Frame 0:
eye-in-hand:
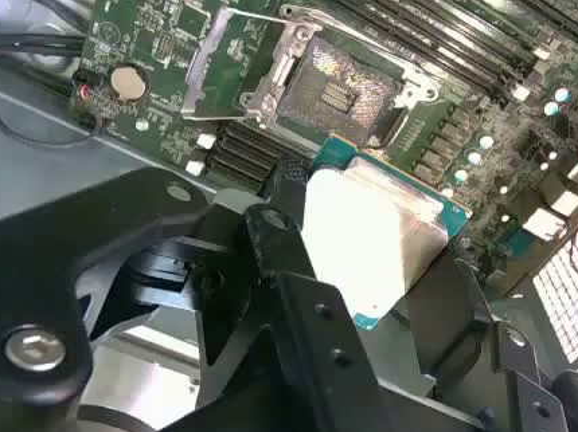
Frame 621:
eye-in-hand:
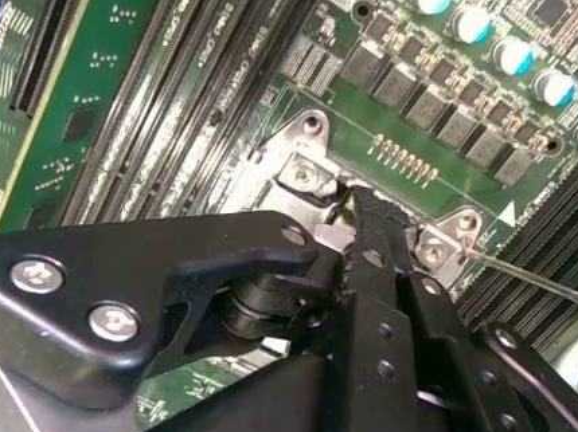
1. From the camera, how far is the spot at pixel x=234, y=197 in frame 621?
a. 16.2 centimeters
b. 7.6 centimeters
a.
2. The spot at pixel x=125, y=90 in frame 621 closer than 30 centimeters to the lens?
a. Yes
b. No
a.
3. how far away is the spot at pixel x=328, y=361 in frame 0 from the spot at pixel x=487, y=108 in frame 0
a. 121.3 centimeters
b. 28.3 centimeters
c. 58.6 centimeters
b.
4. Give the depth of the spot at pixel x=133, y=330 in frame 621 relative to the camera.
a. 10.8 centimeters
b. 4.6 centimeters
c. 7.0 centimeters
c.
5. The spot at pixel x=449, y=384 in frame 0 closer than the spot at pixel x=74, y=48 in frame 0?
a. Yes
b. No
a.
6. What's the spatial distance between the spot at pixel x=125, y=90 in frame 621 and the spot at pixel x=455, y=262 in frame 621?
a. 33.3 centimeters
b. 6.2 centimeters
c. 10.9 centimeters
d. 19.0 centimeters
c.
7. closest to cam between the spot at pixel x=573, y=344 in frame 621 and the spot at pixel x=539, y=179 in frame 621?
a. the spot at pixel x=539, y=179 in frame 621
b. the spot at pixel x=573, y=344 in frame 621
a.
